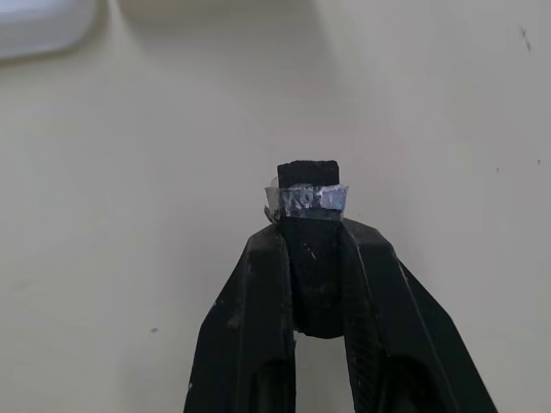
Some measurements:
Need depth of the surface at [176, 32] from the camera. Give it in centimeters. 14 centimeters
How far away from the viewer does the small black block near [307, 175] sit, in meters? 0.09 meters
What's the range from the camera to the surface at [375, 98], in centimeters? 15 centimeters
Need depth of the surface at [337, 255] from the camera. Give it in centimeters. 9 centimeters
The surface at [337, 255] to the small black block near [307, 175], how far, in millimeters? 20 millimeters
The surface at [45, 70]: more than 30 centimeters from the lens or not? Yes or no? no
